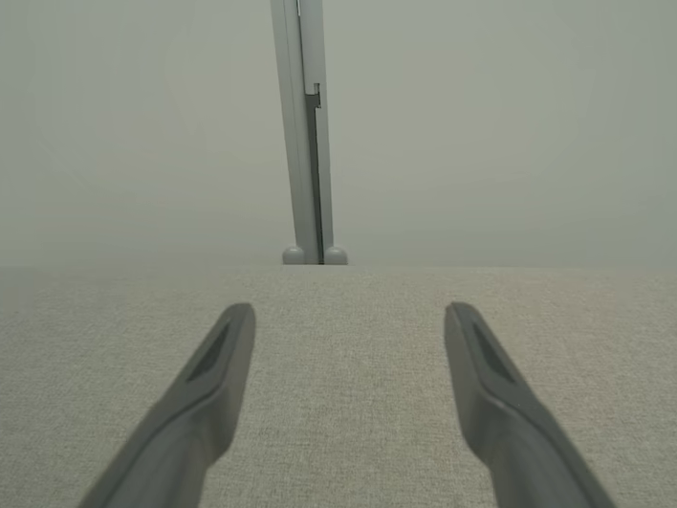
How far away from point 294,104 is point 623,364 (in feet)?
1.865

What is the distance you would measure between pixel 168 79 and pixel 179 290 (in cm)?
42.4

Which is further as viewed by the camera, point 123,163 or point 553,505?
point 123,163

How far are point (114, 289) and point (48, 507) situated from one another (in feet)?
0.799

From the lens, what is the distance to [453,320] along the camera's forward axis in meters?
0.097

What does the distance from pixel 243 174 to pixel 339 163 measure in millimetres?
160

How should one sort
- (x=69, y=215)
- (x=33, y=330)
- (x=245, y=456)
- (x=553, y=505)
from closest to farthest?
(x=553, y=505) → (x=245, y=456) → (x=33, y=330) → (x=69, y=215)

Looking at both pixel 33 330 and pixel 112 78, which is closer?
pixel 33 330

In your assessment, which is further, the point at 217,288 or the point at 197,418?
the point at 217,288

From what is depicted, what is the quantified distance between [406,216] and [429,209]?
0.128 feet

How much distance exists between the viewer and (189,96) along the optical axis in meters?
0.728

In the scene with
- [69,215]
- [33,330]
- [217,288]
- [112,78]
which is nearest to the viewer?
[33,330]

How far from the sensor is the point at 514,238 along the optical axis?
77.2 centimetres

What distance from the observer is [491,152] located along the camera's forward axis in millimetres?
716

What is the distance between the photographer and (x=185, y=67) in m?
0.711

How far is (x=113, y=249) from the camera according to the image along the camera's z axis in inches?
33.89

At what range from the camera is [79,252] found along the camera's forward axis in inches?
34.24

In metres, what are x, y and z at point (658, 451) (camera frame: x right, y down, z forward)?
(0.174, 0.107, 0.247)

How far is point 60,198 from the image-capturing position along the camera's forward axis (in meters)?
0.825

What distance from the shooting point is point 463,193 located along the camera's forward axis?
0.748 m

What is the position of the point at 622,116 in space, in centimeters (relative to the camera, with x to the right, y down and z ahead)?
(40.4, -19.6, 67.1)

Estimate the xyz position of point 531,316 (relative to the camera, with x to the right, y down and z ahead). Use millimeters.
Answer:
(154, 50, 374)
